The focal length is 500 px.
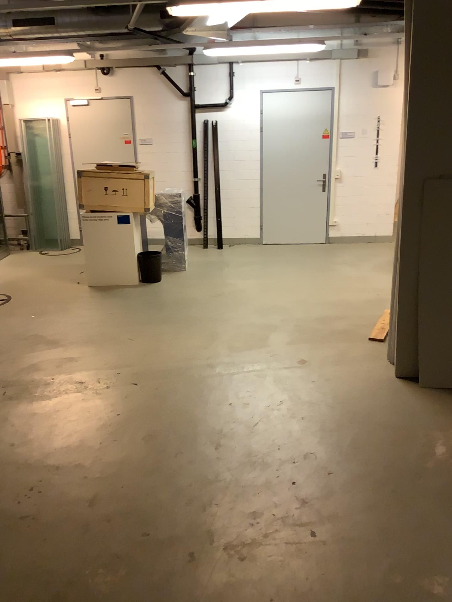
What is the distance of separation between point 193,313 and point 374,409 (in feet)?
7.56

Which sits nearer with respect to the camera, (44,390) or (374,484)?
(374,484)

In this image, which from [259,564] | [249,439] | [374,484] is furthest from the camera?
[249,439]

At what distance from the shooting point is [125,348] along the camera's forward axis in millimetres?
4160

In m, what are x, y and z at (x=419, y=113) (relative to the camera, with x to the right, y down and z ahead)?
(1.25, -1.17, 3.21)

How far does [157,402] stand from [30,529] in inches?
46.9

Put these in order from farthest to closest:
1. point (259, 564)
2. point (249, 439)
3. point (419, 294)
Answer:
1. point (419, 294)
2. point (249, 439)
3. point (259, 564)

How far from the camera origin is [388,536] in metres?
2.12

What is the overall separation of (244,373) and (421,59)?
2399 millimetres

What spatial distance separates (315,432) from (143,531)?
45.0 inches

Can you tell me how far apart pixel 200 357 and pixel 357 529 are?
2021 millimetres

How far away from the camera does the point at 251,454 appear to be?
107 inches

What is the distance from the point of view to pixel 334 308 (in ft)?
16.2

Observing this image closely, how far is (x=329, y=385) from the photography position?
342 centimetres

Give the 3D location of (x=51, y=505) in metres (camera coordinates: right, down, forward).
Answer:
(-0.82, 1.01, 2.38)

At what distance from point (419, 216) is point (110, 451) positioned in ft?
8.08

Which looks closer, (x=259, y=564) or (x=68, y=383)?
(x=259, y=564)

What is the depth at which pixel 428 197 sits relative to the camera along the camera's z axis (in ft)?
10.9

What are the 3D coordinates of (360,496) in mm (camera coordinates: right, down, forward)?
(637, 952, 2355)

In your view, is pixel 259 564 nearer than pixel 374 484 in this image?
Yes

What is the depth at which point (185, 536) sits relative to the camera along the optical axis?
2.16 meters

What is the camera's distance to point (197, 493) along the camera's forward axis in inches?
95.1

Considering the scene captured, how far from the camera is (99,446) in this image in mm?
2822
